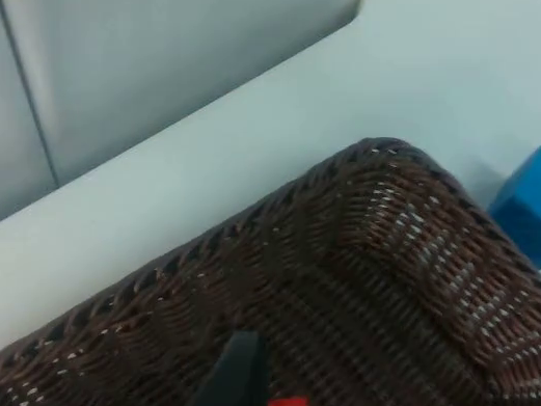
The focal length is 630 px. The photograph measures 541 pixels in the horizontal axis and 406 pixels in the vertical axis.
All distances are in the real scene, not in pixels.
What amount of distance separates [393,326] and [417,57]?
0.725 feet

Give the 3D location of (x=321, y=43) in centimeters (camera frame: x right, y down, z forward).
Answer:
(3.8, -12.1, 48.0)

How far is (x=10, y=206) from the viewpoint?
1.415 feet

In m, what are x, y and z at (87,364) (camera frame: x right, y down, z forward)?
(-0.087, 0.077, 0.308)

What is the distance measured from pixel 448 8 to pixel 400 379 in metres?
0.308

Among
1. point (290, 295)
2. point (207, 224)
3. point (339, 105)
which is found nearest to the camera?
point (290, 295)

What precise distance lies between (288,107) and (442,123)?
0.114 meters

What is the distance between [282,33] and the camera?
0.502 meters

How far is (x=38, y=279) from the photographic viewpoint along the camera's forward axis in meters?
0.371

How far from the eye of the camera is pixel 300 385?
348mm

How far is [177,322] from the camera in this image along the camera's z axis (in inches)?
13.05

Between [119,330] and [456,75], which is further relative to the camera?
[456,75]

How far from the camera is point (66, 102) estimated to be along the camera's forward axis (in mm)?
387

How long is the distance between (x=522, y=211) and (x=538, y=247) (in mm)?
32

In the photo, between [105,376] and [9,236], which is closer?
[105,376]

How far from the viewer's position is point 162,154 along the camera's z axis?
41.8 centimetres

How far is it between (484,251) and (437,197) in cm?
3.9

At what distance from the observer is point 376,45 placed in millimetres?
486

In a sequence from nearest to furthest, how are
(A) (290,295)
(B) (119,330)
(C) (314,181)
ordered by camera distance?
(B) (119,330) < (C) (314,181) < (A) (290,295)

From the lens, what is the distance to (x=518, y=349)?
1.142 ft

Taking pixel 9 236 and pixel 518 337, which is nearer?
pixel 518 337

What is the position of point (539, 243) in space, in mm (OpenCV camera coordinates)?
(168, 25, 397)

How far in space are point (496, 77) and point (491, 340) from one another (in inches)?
8.73
